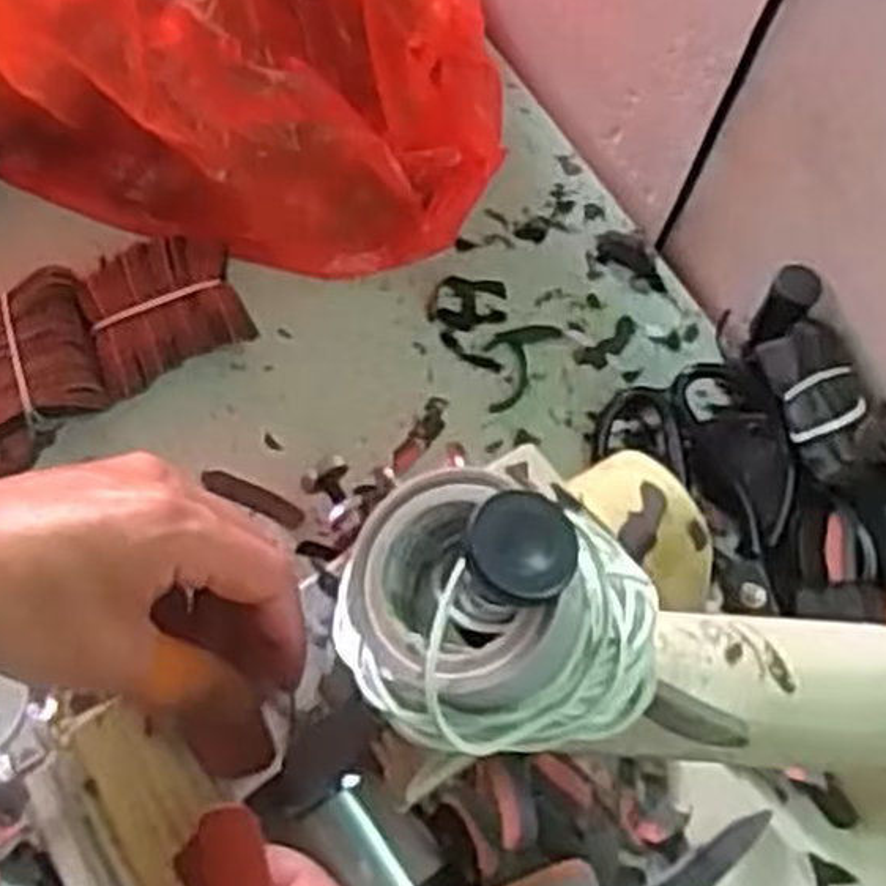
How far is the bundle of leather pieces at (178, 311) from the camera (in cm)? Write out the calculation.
Edge pixels: (88, 332), (228, 265)
Real span ≈ 8.4 cm
Span in pixels = √((228 - 88)² + (332 - 265)²) = 155 px
Focal length ≈ 1230 px
Distance = focal length · real span / span in pixels = 1230 · 8.4 / 155 = 66.7 cm
